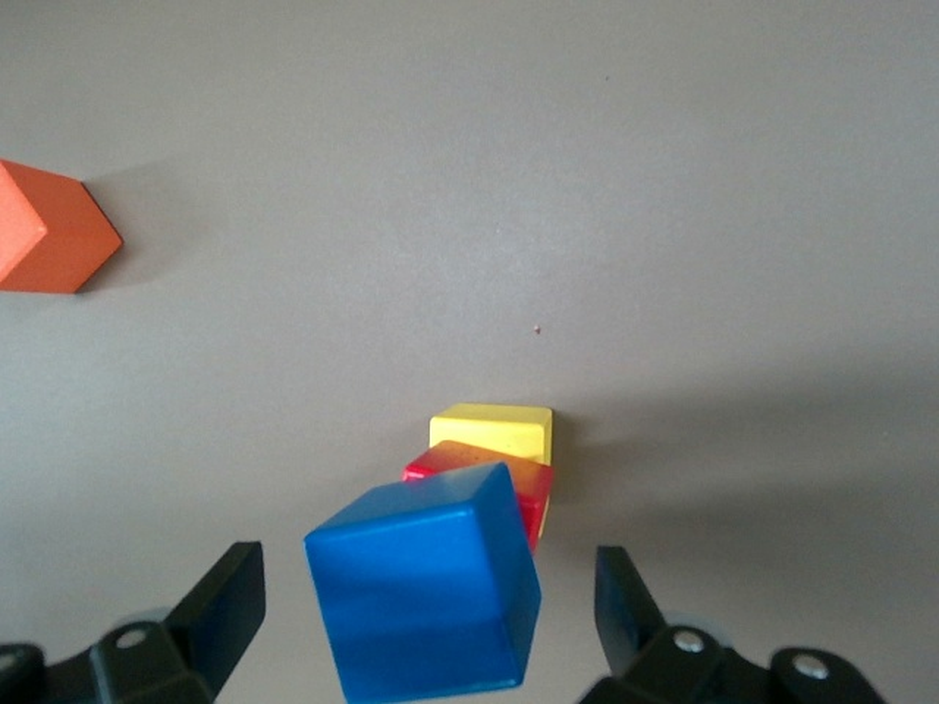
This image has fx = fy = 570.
The arm brings its fingertips to the red block at <533, 496> by translating the gripper 3 centimeters right, 0 centimeters up and 4 centimeters forward.
